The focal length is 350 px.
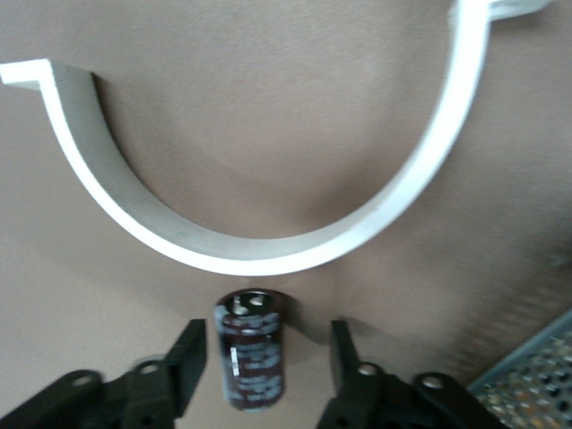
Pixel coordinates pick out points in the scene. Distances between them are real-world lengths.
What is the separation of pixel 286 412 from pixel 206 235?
103 millimetres

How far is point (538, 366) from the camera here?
0.129m

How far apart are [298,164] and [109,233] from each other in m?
0.107

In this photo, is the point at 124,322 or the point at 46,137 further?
the point at 124,322

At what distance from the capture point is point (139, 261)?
0.177 m

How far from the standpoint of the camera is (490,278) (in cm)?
13.5

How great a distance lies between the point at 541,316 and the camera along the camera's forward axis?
0.133 m

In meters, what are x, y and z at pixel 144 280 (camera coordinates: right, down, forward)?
(-0.075, 0.032, 0.179)

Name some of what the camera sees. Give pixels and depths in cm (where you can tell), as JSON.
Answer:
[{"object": "metal mesh box", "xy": [536, 384]}, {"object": "dark capacitor", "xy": [253, 353], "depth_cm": 14.5}, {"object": "white curved bracket", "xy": [242, 255], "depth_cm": 14.1}]

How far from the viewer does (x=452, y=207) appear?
0.131 m

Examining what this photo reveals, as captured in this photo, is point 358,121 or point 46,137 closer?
point 358,121

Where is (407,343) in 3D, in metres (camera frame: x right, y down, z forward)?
(0.052, 0.055, 0.151)

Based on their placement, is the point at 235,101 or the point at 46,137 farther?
the point at 46,137

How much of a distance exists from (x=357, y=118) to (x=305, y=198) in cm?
3.8

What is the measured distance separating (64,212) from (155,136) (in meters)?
0.072

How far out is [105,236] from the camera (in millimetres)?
178

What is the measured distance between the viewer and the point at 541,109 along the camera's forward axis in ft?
0.380

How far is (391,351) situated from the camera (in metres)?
0.154
